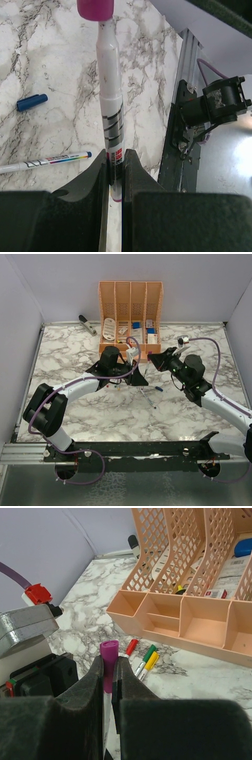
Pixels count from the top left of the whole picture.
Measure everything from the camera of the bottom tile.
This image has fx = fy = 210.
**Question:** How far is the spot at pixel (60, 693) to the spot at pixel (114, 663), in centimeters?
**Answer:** roughly 10.1 centimeters

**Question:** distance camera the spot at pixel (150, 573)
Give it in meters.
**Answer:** roughly 0.542 meters

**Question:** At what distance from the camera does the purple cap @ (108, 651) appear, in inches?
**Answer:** roughly 5.3 inches

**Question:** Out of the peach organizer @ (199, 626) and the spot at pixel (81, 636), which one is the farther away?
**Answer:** the spot at pixel (81, 636)

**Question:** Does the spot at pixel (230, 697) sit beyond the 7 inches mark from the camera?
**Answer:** yes

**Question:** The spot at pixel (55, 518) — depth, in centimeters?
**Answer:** roughly 71.5 centimeters

